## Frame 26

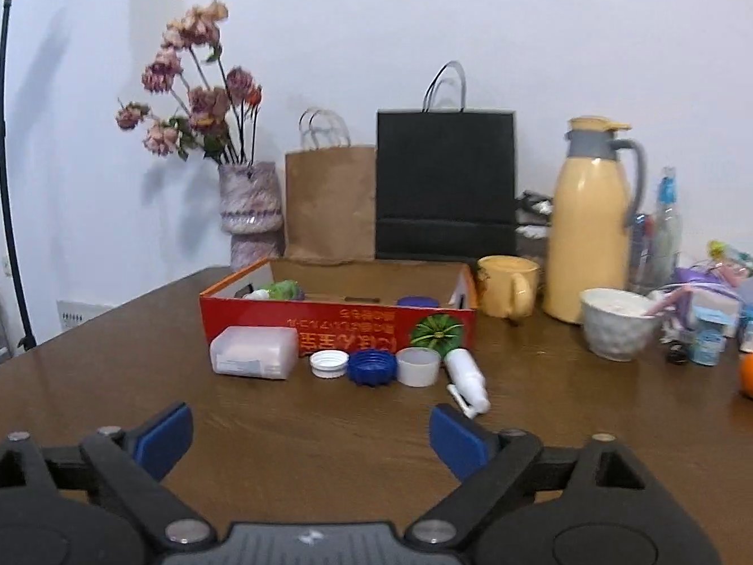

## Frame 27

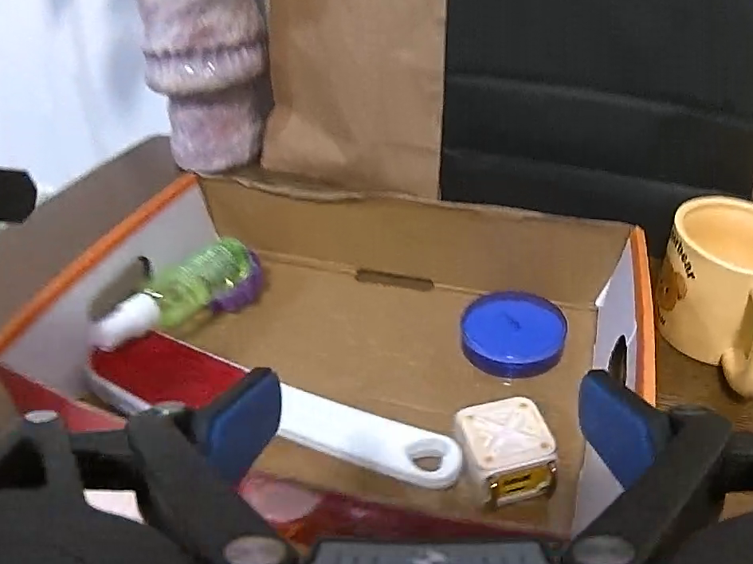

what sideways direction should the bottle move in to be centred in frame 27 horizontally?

Right

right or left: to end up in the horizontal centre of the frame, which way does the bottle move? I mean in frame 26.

Left

